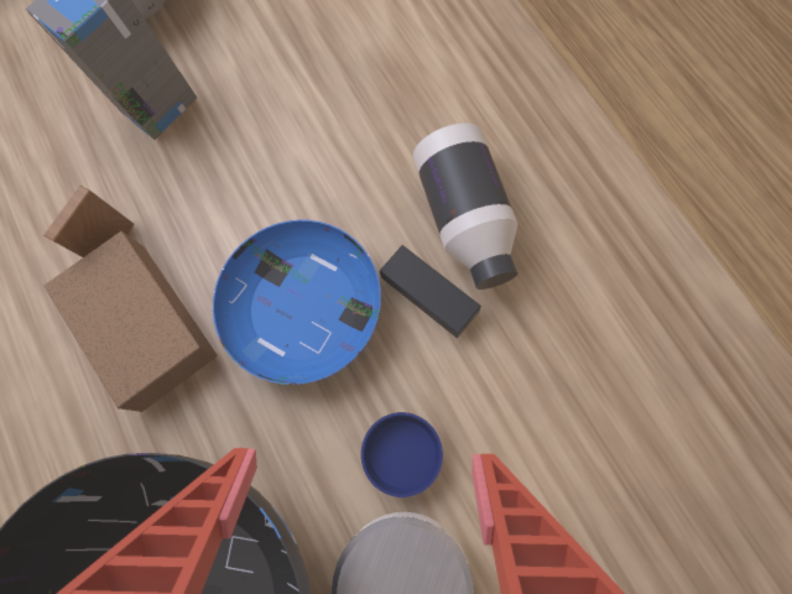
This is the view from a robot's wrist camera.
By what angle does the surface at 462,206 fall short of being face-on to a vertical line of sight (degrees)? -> 21
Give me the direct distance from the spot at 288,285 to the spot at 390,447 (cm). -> 13.7
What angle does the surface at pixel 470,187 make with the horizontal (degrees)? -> 0
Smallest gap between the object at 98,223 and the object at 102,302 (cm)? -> 0.4
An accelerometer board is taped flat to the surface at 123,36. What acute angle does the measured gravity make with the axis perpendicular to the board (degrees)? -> 90
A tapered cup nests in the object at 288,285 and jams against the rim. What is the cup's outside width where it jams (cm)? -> 11.5
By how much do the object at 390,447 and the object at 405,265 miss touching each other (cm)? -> 6.1
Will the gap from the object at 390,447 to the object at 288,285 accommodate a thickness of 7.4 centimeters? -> no
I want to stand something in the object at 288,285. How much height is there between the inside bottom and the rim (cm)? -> 2.3
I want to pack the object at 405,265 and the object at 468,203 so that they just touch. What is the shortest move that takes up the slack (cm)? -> 0.7
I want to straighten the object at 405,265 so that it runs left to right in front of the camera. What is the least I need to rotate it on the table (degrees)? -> 40
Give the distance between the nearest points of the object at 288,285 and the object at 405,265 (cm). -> 0.5
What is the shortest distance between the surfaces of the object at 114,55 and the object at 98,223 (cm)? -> 7.0
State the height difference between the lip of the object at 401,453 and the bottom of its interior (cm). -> 1.4
